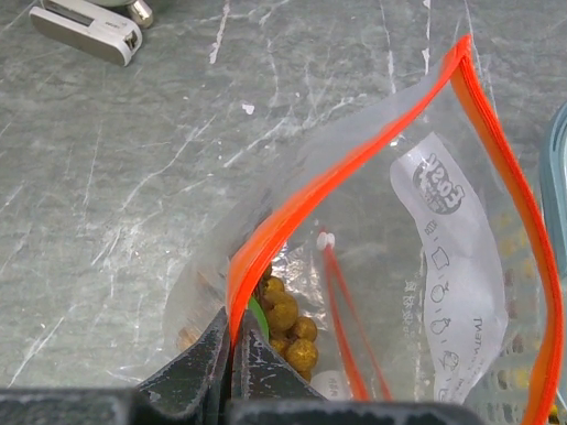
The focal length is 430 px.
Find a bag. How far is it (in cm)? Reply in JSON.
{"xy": [401, 231], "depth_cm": 39.7}
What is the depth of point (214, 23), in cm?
45.4
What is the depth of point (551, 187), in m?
0.23
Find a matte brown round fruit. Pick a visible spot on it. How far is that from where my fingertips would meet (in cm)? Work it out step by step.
Where the fingertips would meet: at (260, 321), depth ≈ 14.9 cm
Matte brown round fruit: at (303, 355), depth ≈ 27.4 cm
Ahead = object depth − fingertip depth = 27.4 − 14.9 = 12.5 cm
Right of the fingertips ≈ 2.8 cm
Down from the fingertips ≈ 3.7 cm
Distance = √(ahead² + right² + down²) = √(12.5² + 2.8² + 3.7²) = 13.3 cm
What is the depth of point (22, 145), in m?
0.40
